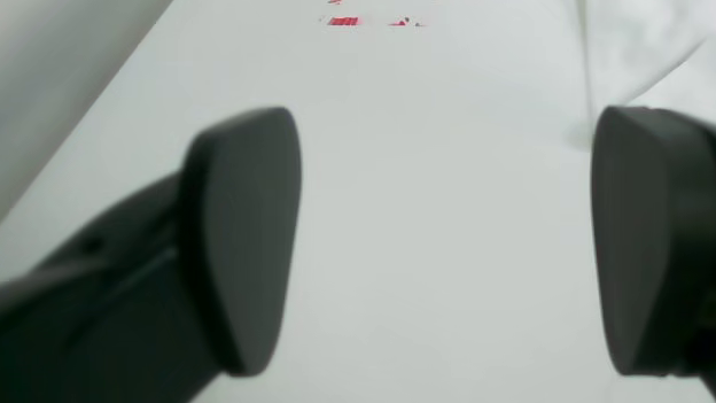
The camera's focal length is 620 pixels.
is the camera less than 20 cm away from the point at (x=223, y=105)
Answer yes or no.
no
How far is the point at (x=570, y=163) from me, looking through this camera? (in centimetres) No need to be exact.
29
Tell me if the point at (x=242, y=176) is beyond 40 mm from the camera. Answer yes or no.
yes
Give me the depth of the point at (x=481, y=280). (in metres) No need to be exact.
0.27
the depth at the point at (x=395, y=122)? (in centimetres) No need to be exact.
35
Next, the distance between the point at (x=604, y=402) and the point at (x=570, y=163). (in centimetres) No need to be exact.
12
